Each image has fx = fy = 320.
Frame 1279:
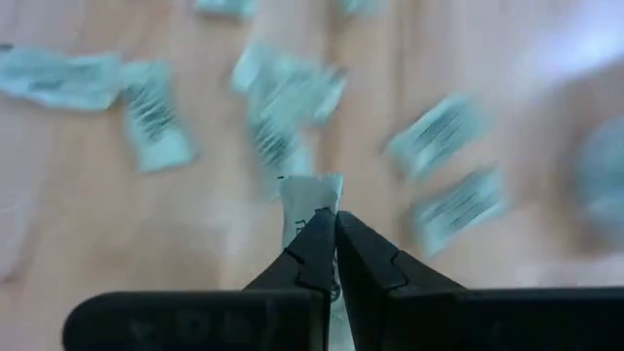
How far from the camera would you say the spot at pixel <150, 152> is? 156 mm.
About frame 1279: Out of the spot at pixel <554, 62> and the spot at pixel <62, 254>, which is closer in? The spot at pixel <62, 254> is in front.
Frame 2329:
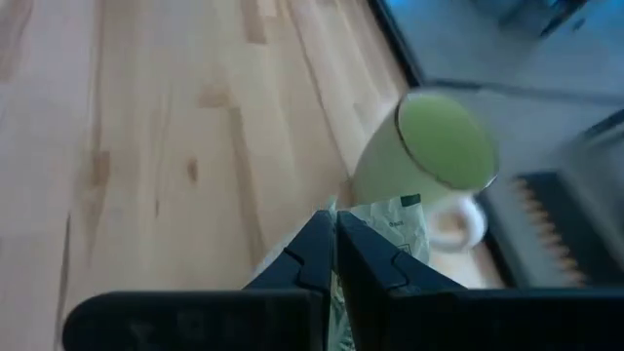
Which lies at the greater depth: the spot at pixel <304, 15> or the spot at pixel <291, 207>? The spot at pixel <304, 15> is more distant.
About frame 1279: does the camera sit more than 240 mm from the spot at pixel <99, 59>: No.
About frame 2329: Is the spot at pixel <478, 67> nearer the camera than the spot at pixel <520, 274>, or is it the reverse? Going with the spot at pixel <520, 274>.
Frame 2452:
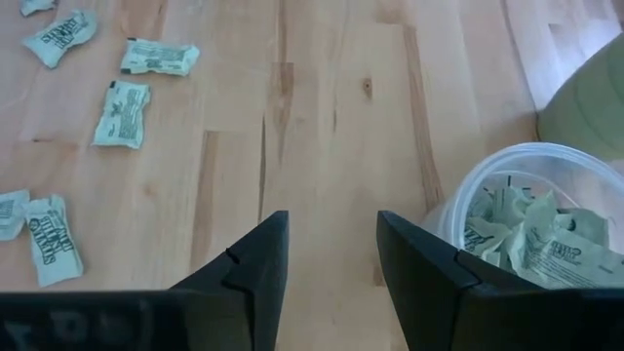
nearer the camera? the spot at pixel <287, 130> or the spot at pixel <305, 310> The spot at pixel <305, 310> is closest.
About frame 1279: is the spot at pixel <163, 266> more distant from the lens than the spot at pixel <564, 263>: No.
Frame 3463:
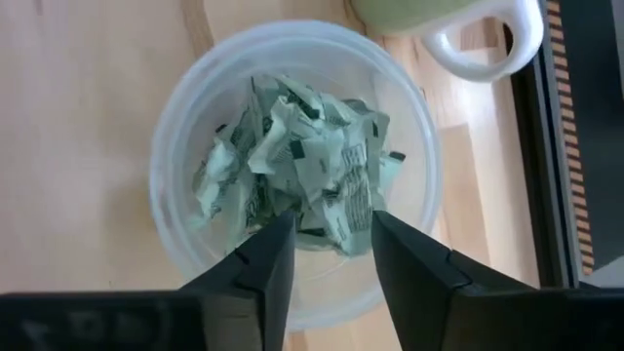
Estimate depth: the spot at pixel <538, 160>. I'd estimate 256 mm.
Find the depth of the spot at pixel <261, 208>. The camera is 116 mm from the spot at pixel <261, 208>.
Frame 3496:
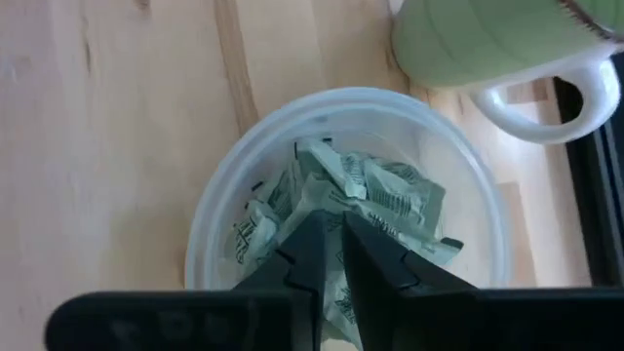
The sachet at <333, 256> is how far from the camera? Roughly 102 mm.
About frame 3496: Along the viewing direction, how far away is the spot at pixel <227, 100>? Its depth is about 170 mm.
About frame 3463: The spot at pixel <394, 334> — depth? 227 mm, roughly.
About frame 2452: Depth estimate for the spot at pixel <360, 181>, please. It's 235 mm away.
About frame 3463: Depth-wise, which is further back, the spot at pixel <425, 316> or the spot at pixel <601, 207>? The spot at pixel <601, 207> is deeper.
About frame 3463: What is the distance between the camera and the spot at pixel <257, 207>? Looks like 116 mm.
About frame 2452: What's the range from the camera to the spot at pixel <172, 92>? The depth is 246 mm.
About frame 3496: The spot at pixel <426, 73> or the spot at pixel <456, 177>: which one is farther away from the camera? Farther: the spot at pixel <426, 73>
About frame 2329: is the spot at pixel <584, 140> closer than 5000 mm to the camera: Yes.
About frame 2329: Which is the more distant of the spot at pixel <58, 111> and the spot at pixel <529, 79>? The spot at pixel <529, 79>, I'd say.
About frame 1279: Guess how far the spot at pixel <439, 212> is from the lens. Around 168 mm.
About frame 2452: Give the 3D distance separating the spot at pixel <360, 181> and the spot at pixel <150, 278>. Just about 156 mm.
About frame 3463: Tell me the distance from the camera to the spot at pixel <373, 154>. Roughly 120 mm.
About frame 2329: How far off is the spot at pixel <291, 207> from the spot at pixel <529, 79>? ~2967 mm
